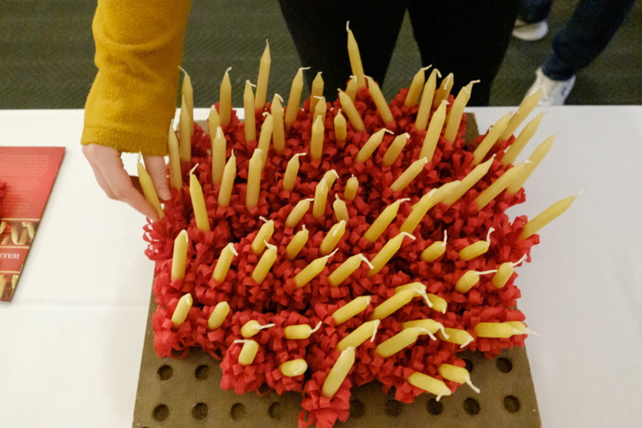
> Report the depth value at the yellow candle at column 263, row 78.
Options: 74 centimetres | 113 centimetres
74 centimetres
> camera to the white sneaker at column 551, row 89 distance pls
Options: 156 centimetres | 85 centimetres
156 centimetres
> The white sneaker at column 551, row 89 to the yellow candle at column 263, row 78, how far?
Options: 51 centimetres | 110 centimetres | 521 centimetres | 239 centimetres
110 centimetres
